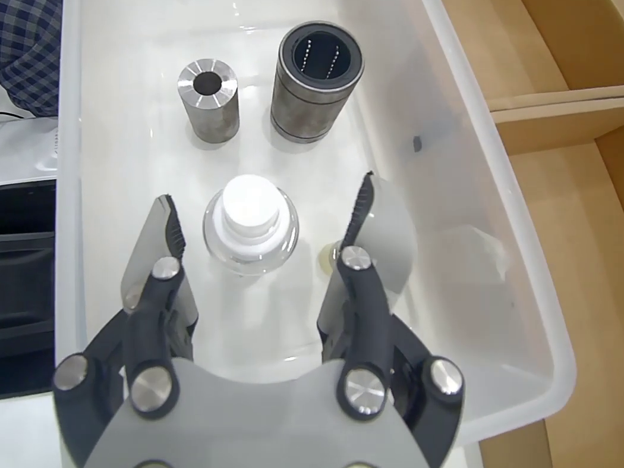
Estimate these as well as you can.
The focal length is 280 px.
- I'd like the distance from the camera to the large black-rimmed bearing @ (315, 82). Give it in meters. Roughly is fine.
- 0.16 m
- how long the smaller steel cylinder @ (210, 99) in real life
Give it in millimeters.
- 59 mm
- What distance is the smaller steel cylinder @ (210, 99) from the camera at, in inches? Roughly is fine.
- 7 in
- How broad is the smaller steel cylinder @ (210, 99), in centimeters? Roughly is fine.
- 3 cm
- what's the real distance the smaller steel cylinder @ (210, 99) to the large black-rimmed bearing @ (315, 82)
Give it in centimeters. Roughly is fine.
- 6 cm
